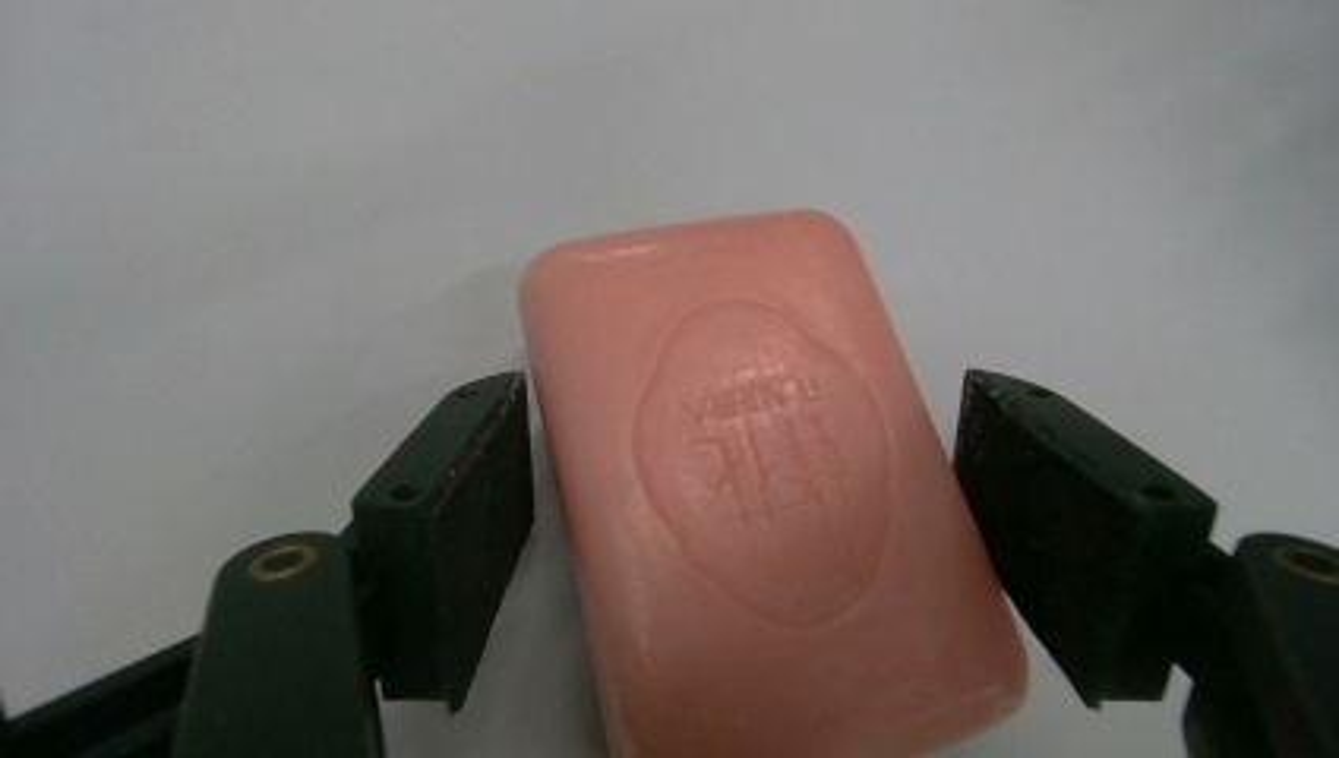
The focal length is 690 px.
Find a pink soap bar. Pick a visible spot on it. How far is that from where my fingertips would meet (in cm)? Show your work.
Where the fingertips would meet: pixel (731, 418), depth ≈ 11.2 cm
Pink soap bar: pixel (800, 623), depth ≈ 8.1 cm
Forward = object depth − fingertip depth = 8.1 − 11.2 = -3.1 cm
Right of the fingertips ≈ 0.5 cm
Down from the fingertips ≈ 2.3 cm
Distance = √(forward² + right² + down²) = √((-3.1)² + 0.5² + 2.3²) = 3.9 cm
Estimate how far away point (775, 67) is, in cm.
15.4
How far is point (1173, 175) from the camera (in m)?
0.155
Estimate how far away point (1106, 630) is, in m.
0.066
